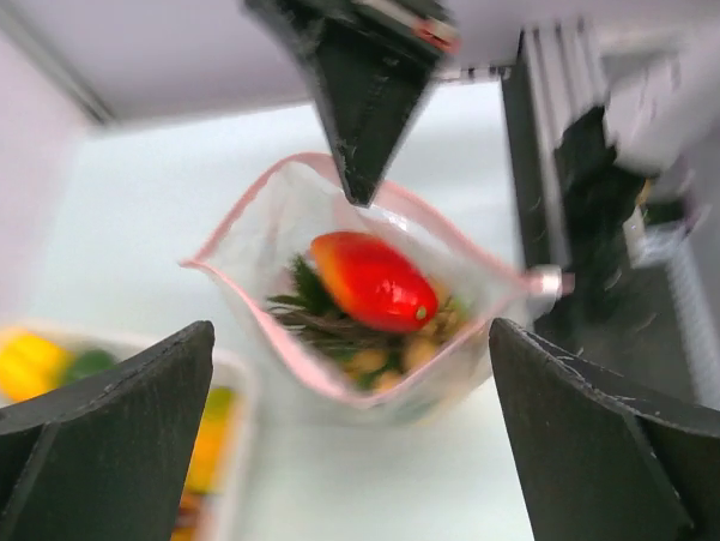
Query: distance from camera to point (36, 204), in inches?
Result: 27.5 in
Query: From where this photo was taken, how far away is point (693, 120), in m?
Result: 0.360 m
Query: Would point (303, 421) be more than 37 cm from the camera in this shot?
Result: Yes
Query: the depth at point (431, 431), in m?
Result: 0.491 m
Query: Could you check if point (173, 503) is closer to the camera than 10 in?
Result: Yes
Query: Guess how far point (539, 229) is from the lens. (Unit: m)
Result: 0.566 m
